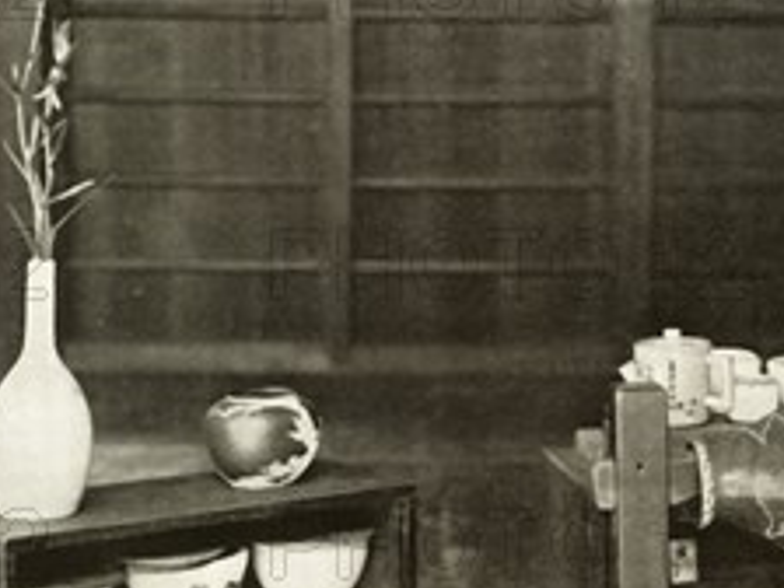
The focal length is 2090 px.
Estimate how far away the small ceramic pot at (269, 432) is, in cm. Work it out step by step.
Edges: (204, 436), (322, 436)
True span: about 18.3 cm
Apparent span = 322 - 204 = 118 px
Depth = focal length * true span / apparent span = 2090 * 18.3 / 118 = 324.1 cm
